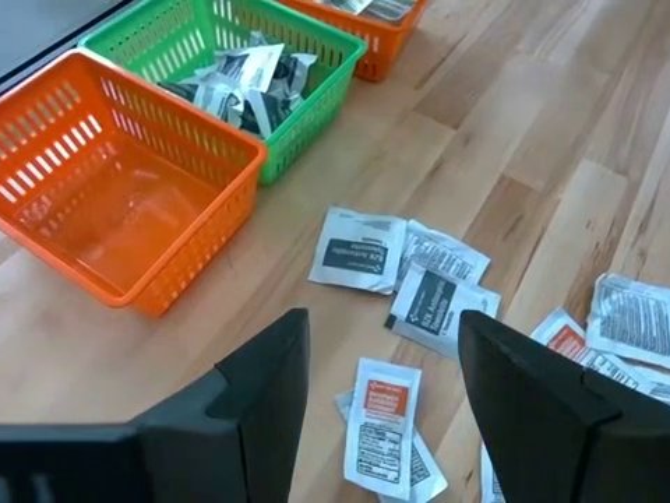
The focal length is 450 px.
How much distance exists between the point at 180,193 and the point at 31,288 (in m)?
0.102

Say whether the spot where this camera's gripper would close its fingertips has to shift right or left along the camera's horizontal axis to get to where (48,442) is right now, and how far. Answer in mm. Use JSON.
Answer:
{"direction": "left", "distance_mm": 35}

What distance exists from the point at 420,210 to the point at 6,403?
10.10 inches

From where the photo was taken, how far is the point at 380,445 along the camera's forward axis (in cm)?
22.0

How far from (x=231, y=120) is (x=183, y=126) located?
3.4cm

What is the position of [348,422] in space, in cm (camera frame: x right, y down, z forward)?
(0.7, 8.6, 22.6)

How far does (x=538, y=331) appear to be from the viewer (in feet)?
0.838

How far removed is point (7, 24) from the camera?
40.6 centimetres

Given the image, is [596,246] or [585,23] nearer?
[596,246]

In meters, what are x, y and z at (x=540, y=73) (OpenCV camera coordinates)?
(0.173, -0.149, 0.373)

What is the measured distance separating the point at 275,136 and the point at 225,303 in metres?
0.100

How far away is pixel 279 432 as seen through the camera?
0.076 m

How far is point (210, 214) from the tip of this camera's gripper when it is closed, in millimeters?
151

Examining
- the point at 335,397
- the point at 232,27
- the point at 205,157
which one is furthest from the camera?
the point at 232,27

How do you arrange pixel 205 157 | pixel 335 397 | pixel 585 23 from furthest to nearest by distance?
pixel 585 23
pixel 205 157
pixel 335 397

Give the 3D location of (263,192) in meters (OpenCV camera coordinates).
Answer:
(-0.048, -0.039, 0.304)

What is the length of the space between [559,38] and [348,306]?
325 millimetres

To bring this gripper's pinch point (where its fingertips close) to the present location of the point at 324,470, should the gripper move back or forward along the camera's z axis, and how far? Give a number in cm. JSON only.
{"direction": "forward", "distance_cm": 10.9}

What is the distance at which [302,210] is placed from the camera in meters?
0.297

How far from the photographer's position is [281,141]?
26.9 centimetres

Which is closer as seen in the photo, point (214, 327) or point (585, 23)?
point (214, 327)

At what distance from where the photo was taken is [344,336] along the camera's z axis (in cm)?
25.4

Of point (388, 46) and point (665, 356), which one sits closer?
point (665, 356)

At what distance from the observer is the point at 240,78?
306 mm

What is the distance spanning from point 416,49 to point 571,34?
14.8cm

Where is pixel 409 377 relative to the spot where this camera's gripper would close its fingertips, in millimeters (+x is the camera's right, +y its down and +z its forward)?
(26, 46, 128)

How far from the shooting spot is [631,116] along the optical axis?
0.349 metres
